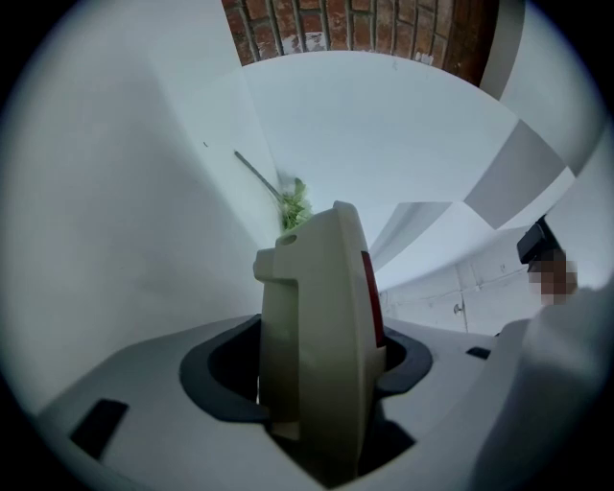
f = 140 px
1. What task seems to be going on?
A gripper seems to be holding or moving a cream-coloured plastic object.
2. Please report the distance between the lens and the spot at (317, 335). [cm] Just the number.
6.6
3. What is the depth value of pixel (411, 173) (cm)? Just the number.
31.9
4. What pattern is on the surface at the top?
Red-brown brickwork with mortar lines
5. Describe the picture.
A fisheye view shows a pale plastic object with a dark red strip between dark gripper fingers, with white walls, some greenery, exposed brick and a person with a blurred face around it.
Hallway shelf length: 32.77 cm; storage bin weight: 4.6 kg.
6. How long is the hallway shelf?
The hallway shelf is 32.77 cm long.
